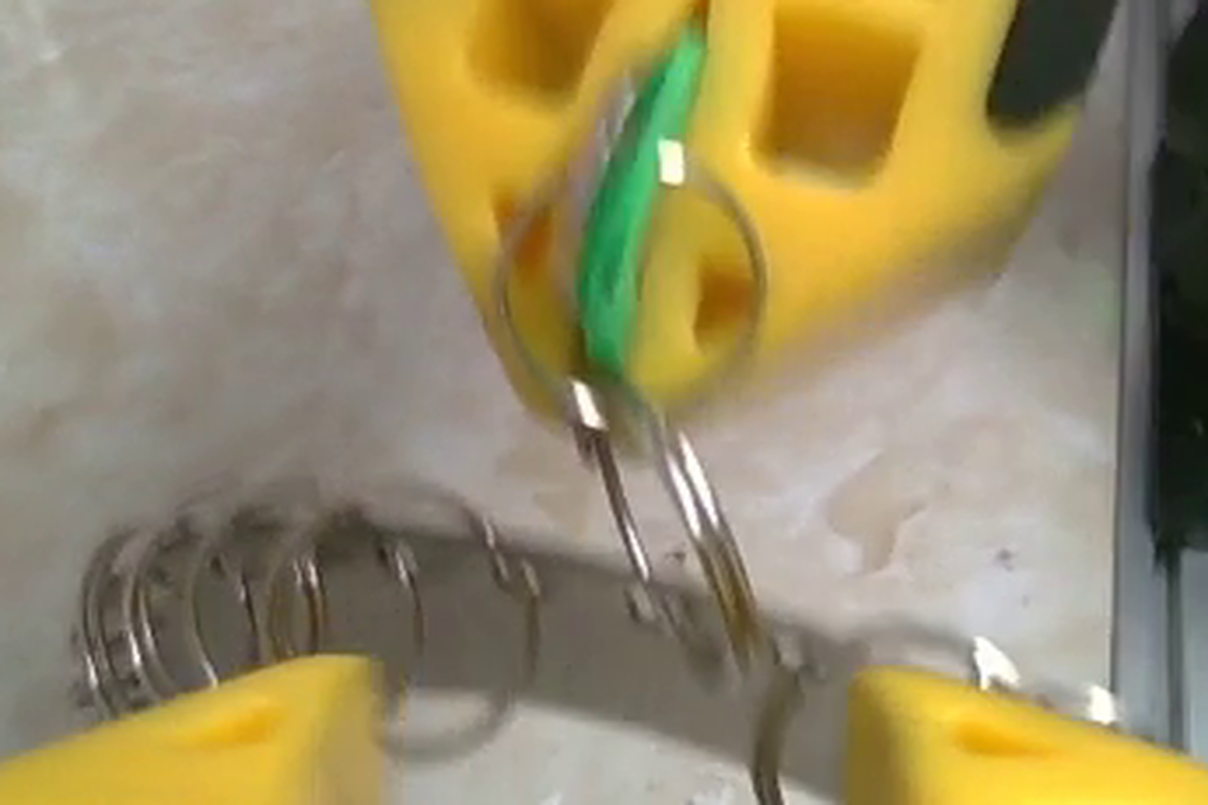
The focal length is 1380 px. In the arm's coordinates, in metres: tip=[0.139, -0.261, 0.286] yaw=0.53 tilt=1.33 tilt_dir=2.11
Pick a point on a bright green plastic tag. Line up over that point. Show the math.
Bright green plastic tag: pixel (642, 194)
Spot straight below the gripper: below the image
Error right in the image ≈ 0.004 m
Error up in the image ≈ 0.022 m
Image right, in the arm's axes = (cos(yaw), sin(yaw)) = (cos(0.53), sin(0.53)) = (0.863, 0.506)
Image up, in the arm's axes = (-sin(yaw), cos(yaw)) = (-0.506, 0.863)
Move = error right × image right + error up × image up = 0.004 × (0.863, 0.506) + 0.022 × (-0.506, 0.863) = (-0.008, 0.021) m
New position = tip + move = (0.139, -0.261) + (-0.008, 0.021) = (0.131, -0.240) m
Distance to move = √((-0.008)² + 0.021²) = 0.022 m
Lined up before moving (within 0.02 m)? 0.022 ≥ 0.02, so no
